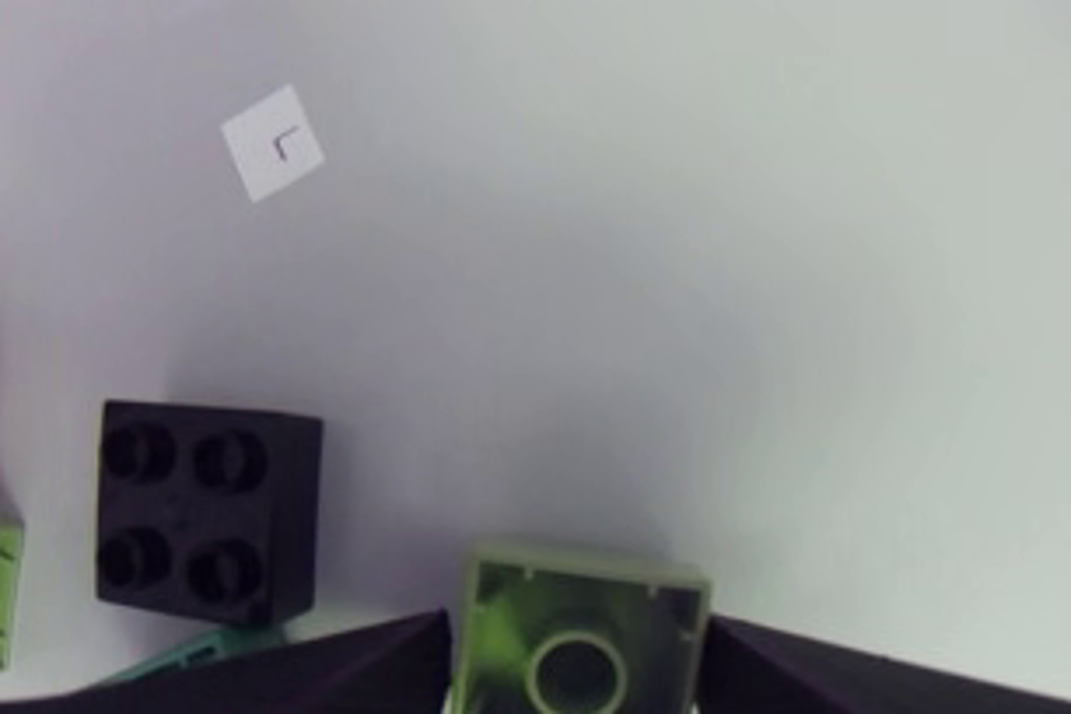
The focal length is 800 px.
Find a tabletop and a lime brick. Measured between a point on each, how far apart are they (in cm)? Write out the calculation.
Tabletop: at (824, 253), depth: about 12.5 cm
Lime brick: at (582, 663), depth: about 12.0 cm
Difference across the image: about 7.6 cm
Depth difference = 12.5 - 12.0 = 0.5 cm
Straight-line distance = sqrt(difference across the image^2 + depth difference^2) = sqrt(7.6^2 + 0.5^2) = 7.6 cm
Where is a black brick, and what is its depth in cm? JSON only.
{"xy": [211, 509], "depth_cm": 10.6}
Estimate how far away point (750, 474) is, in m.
0.123
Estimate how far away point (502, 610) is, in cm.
12.1
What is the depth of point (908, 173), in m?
0.125
